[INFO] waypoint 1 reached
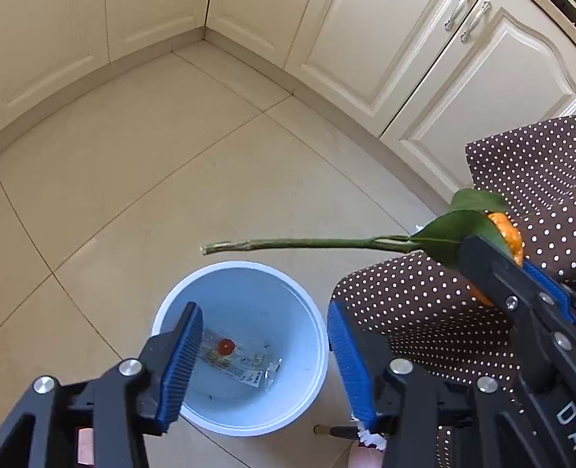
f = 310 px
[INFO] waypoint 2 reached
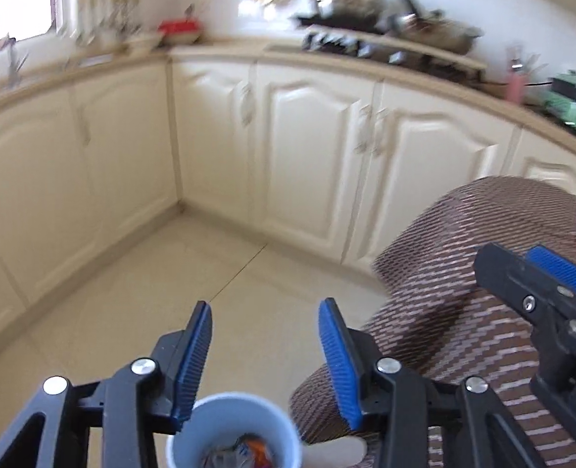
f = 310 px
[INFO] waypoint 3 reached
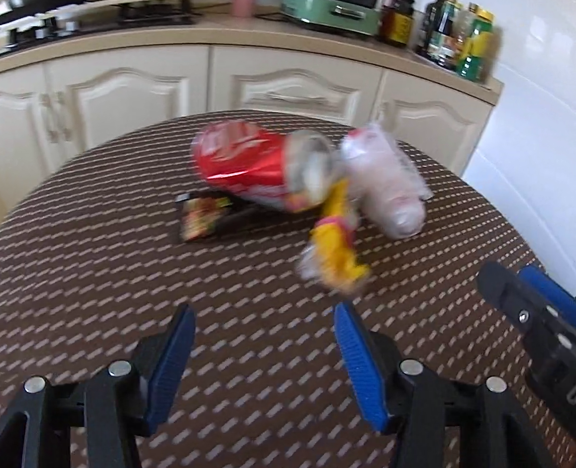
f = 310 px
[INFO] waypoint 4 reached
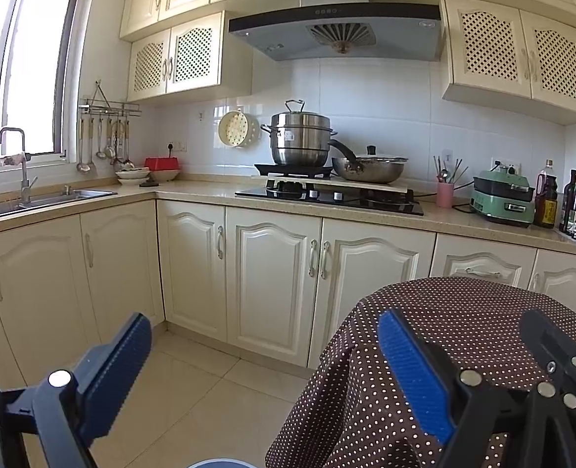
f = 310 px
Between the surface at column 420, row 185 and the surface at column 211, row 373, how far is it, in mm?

about 1390 mm

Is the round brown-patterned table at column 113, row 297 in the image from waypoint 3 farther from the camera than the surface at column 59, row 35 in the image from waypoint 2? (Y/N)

N

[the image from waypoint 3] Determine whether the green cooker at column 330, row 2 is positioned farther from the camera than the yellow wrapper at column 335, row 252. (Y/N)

Y

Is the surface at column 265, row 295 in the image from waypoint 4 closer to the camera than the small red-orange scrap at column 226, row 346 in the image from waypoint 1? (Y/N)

N

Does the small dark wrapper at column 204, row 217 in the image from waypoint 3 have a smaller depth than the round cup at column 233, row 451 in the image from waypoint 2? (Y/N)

Y

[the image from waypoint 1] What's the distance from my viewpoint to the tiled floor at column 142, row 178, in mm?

about 746 mm

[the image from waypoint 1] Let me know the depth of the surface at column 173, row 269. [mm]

about 675 mm

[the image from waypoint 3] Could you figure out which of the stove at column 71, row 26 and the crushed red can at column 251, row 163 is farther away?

the stove

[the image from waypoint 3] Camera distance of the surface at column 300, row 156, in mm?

about 189 mm

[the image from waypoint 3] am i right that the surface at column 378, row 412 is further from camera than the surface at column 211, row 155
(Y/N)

N

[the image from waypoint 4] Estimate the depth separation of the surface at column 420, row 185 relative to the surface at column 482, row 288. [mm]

about 833 mm

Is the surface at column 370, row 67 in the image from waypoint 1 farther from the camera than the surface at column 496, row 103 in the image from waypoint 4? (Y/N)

N

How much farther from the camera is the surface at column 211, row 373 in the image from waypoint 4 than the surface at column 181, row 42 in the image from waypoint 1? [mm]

310 mm

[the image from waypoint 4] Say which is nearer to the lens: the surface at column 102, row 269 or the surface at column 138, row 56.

the surface at column 102, row 269

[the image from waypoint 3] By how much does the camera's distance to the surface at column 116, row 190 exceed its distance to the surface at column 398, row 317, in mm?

about 42 mm

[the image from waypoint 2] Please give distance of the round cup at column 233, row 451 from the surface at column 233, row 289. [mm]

about 625 mm

